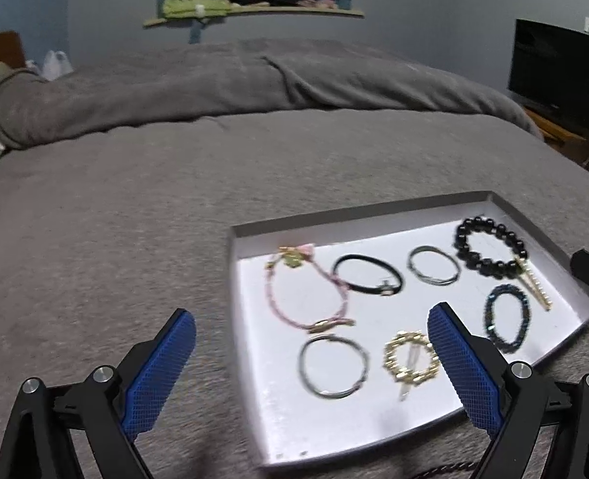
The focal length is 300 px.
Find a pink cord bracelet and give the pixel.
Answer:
(308, 295)

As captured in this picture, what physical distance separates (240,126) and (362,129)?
24.1 centimetres

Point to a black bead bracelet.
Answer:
(490, 247)

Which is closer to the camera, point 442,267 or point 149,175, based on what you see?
point 442,267

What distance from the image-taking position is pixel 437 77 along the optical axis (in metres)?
0.656

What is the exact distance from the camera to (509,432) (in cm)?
4.3

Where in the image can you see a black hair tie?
(366, 274)

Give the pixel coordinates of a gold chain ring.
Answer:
(411,356)

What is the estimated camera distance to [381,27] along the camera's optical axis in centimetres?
184.1

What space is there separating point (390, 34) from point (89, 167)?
2.348 meters

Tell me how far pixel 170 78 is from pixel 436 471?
850mm

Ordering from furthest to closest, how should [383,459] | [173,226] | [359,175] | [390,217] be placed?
[359,175], [173,226], [390,217], [383,459]

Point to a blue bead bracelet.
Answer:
(508,315)

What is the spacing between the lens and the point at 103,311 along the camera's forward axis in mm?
222

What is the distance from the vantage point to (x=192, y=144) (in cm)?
50.4

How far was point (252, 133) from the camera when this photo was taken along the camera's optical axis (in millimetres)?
534

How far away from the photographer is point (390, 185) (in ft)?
1.210

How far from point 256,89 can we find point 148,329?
59.1 centimetres

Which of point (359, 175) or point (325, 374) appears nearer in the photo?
point (325, 374)

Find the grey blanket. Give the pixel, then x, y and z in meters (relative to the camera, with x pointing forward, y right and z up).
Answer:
[143,222], at (0.324, -0.180, 0.018)

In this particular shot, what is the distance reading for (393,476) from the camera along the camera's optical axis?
0.394 feet

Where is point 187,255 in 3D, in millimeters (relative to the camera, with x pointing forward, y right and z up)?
(280, -105, -16)

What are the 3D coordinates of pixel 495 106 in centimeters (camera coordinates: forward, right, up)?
(66.0, 57.7, 38.0)
